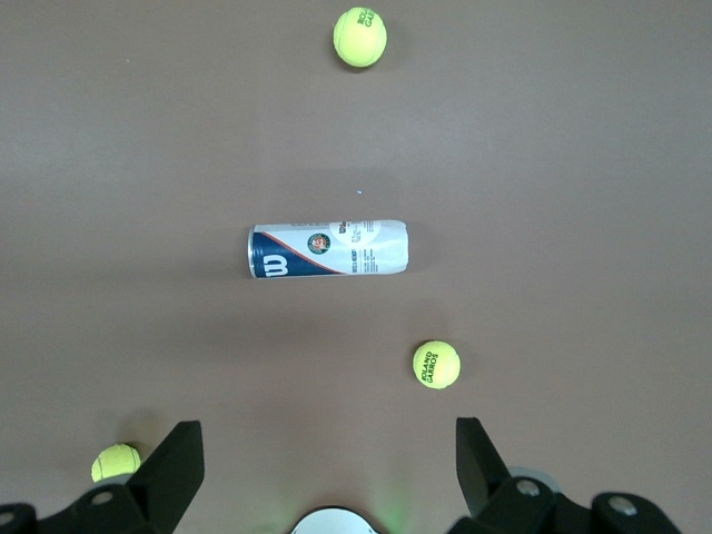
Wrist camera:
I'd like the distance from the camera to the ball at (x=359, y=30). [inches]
Approx. 20.6 inches
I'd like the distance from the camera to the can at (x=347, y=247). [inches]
Approx. 22.2 inches
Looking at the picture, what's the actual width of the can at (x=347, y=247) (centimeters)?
Approx. 7.0 centimeters
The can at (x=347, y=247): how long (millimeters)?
Approx. 209 millimeters
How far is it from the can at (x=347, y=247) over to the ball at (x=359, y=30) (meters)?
Approx. 0.267 meters
